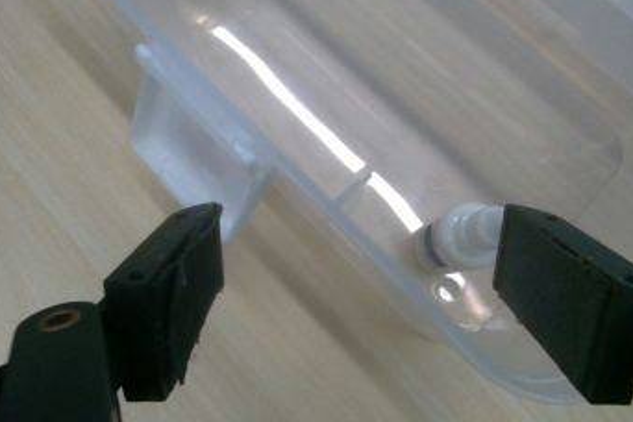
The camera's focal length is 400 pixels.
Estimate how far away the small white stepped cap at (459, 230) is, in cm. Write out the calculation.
Actual size ~ 3.0 cm
Edge pixels: (459, 206), (459, 269)
Apparent size = 269 - 206 = 63 px
Distance from the camera = focal length * actual size / apparent size = 400 * 3.0 / 63 = 19.0 cm
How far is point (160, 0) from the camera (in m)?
0.262
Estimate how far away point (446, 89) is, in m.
0.248
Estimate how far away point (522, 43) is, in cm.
25.5
